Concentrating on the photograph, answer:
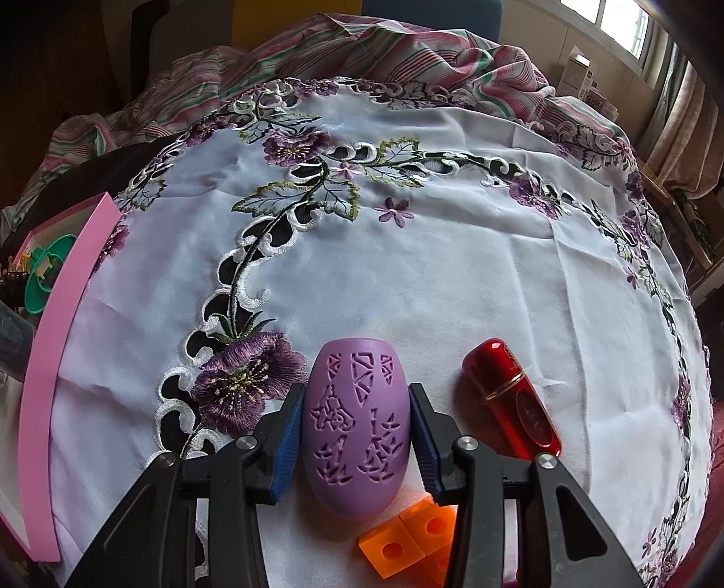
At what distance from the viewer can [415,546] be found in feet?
0.26

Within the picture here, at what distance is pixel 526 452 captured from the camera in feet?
0.33

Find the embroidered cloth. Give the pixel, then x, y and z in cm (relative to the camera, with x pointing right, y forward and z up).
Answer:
(452, 272), at (6.0, 16.4, 2.7)

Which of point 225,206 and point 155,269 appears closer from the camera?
point 155,269

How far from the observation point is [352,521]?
9.9cm

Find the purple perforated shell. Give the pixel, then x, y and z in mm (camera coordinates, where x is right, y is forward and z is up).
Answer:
(357, 430), at (1, 91, -40)

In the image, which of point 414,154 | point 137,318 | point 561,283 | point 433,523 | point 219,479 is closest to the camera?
point 219,479

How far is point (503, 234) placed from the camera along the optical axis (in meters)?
0.18

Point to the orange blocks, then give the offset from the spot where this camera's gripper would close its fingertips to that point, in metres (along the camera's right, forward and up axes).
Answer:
(407, 538), offset (0.019, -0.049, -0.049)

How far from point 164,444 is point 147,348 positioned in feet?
0.19

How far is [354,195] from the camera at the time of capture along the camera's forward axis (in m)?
0.19

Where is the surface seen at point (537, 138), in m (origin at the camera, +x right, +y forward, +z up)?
(0.229, 0.240, 0.223)

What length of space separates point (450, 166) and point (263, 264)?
0.18 meters

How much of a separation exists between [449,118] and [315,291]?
0.867 ft

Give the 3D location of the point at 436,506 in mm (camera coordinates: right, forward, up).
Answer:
(32, 87, -75)

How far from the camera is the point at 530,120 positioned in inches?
9.72

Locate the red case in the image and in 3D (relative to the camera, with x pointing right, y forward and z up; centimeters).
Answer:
[511,402], at (7.0, 10.7, -3.9)

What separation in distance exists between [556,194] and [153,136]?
604mm

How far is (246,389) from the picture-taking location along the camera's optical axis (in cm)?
12.4

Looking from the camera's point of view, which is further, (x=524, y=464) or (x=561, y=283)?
(x=561, y=283)

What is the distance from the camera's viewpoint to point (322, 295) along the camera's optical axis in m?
0.15
